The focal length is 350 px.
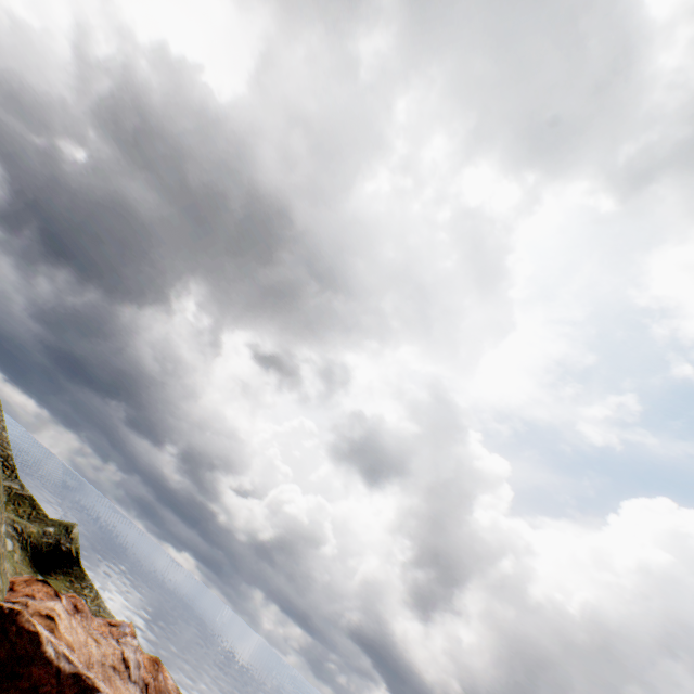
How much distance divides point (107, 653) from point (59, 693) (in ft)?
29.1

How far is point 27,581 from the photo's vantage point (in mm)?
26984

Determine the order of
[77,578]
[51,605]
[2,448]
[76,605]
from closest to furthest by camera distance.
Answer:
[51,605], [76,605], [77,578], [2,448]

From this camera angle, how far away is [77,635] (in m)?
26.1

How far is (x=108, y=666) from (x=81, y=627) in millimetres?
3734

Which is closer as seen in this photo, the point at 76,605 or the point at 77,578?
the point at 76,605

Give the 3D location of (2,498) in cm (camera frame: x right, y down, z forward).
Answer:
(-2634, 1157, 2655)

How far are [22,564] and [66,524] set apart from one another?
840 centimetres

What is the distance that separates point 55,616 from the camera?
79.7 feet

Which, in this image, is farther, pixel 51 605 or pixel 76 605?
pixel 76 605

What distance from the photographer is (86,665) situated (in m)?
25.6

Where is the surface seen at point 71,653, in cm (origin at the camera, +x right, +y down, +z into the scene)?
(-1797, 1995, 2259)

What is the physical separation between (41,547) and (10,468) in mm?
15441

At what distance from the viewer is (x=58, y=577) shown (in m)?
36.5

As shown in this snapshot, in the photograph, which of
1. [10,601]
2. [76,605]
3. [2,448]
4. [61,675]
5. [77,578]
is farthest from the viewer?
[2,448]

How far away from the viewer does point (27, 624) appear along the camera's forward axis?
861 inches

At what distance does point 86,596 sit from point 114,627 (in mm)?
6970

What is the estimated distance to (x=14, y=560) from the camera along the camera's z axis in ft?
108

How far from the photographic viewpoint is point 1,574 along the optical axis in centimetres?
2472

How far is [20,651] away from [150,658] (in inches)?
728

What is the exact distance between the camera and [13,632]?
835 inches

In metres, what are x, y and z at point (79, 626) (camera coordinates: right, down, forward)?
(-21.14, 22.08, 27.44)

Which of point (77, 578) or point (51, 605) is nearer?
point (51, 605)
